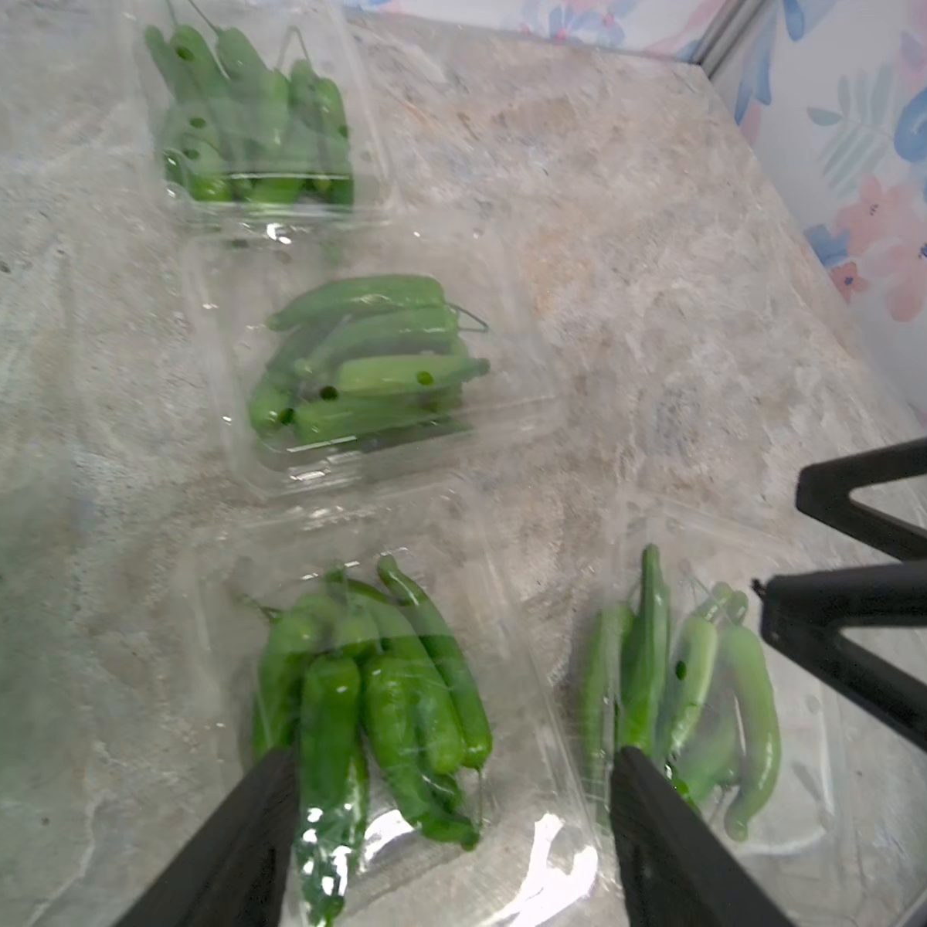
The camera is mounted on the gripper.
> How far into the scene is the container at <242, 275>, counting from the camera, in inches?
12.1in
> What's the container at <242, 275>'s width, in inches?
8.2in
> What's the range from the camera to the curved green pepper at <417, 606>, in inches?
9.7in
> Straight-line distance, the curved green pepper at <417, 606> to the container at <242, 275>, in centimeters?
20.9cm
